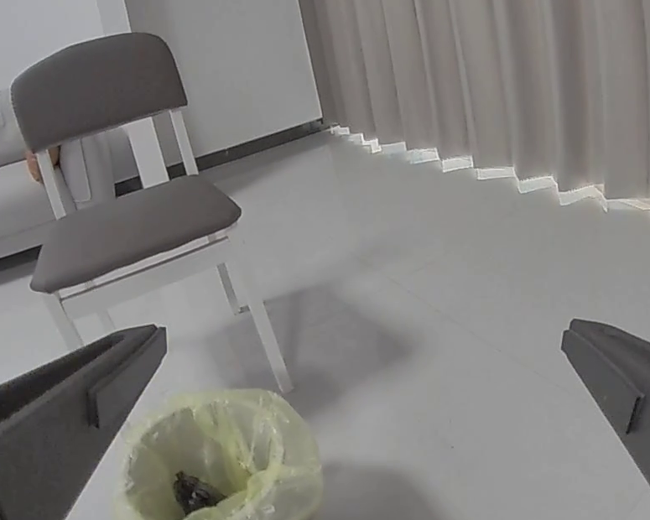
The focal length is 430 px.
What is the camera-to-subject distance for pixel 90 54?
0.84 meters

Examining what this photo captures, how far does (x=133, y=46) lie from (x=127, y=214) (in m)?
0.39

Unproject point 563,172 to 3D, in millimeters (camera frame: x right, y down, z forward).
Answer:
(795, -255, 1315)

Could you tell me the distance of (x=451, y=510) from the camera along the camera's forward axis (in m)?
0.67

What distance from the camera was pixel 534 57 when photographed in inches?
49.29

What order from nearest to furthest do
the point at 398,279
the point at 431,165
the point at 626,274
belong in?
1. the point at 626,274
2. the point at 398,279
3. the point at 431,165

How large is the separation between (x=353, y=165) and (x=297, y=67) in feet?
3.00

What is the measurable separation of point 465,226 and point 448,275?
270 mm

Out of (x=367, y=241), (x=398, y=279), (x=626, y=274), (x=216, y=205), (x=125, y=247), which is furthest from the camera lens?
(x=367, y=241)

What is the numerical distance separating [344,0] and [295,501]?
220.1 cm

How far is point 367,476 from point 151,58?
3.162ft

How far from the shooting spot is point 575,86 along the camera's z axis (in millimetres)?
1154

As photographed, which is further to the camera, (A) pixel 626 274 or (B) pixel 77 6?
(B) pixel 77 6

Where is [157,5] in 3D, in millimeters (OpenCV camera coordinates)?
(-998, -1375, 2102)

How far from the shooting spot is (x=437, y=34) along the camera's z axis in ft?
5.12

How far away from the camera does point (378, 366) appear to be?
0.99 m

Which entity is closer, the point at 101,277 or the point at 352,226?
the point at 101,277

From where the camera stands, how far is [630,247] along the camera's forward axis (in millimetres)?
1051

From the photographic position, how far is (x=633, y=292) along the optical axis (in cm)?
91.9

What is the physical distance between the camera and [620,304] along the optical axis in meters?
0.91

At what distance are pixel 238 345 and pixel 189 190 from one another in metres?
0.44

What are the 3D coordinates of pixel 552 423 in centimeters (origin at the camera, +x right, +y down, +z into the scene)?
(39.2, 31.2, 73.8)

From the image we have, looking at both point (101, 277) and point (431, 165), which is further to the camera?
point (431, 165)
